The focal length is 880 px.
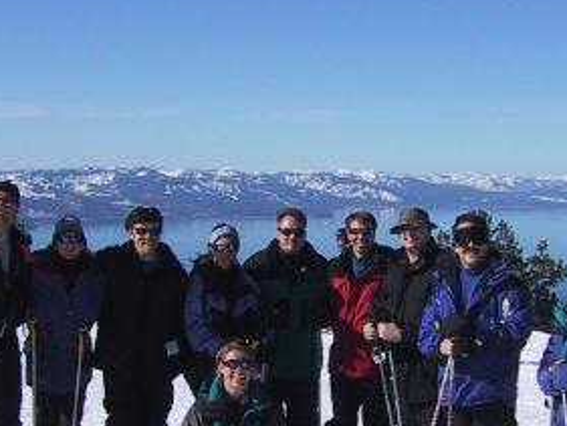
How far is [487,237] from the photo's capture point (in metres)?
4.81

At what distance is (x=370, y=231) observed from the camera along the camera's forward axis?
18.4 feet

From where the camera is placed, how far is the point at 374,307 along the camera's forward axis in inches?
212

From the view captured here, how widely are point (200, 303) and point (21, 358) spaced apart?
4.11 feet

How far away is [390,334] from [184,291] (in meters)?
1.33

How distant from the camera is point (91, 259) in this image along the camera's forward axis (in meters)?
5.53

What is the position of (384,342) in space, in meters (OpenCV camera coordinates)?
(0.61, 0.78, 5.24)

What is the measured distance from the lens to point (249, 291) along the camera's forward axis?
17.8 feet

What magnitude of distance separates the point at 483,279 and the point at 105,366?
2.31 metres

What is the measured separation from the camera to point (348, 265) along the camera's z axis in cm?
574

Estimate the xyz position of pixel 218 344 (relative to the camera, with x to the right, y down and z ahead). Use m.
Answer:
(-0.38, 0.78, 5.16)

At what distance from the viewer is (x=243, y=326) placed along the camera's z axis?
5.33 m

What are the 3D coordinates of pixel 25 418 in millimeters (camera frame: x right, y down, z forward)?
(-2516, 2013, 8504)

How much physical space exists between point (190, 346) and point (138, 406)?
489mm

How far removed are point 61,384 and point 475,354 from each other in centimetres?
255

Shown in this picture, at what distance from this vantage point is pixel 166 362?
545 cm

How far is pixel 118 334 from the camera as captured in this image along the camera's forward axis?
17.5 ft

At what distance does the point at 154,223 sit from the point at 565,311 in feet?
8.23
